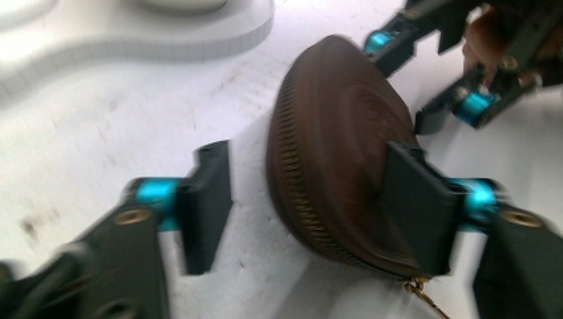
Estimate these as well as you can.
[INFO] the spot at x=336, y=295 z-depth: 11.9cm
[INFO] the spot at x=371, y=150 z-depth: 11.3cm
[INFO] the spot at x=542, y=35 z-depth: 13.8cm
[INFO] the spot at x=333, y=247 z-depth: 9.3cm
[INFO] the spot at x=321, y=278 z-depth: 12.2cm
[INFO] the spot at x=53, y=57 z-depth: 16.8cm
